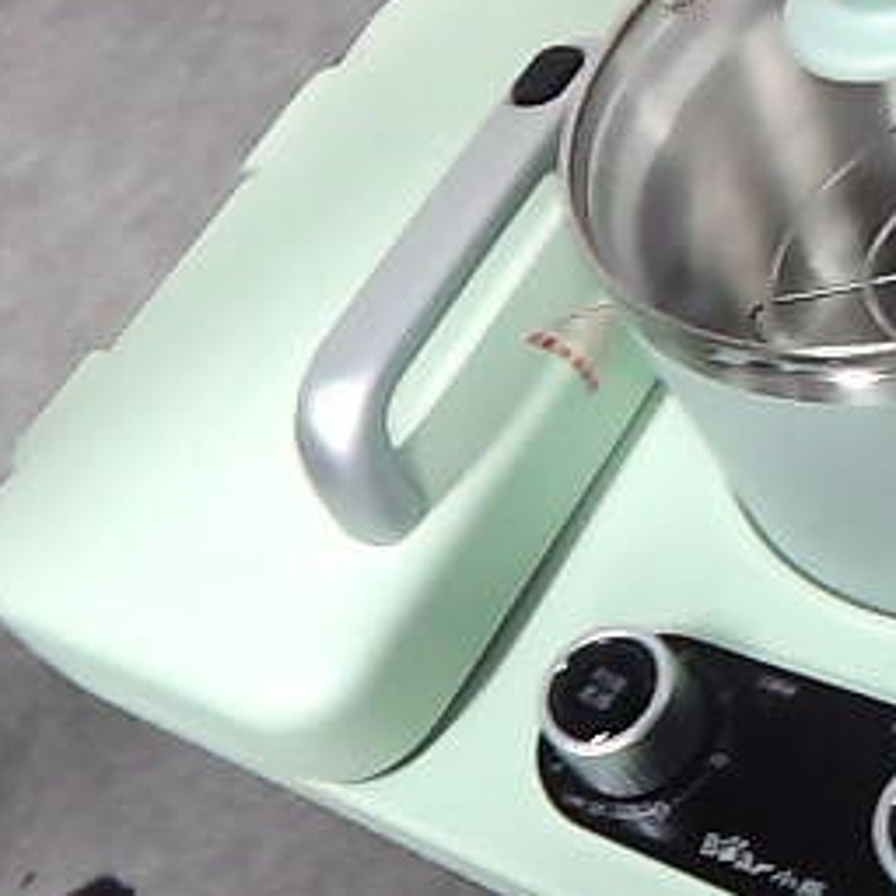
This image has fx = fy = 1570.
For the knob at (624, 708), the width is 32 mm.
